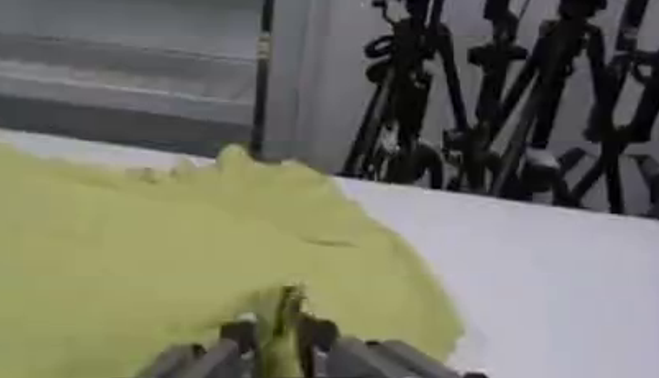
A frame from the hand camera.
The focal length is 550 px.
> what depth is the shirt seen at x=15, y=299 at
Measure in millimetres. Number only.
276
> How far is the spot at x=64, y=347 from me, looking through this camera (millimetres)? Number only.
249
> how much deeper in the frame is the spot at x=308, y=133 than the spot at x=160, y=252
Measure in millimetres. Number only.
1089
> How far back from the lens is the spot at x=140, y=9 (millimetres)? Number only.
1262
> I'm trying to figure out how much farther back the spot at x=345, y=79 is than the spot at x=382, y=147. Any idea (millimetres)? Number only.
358
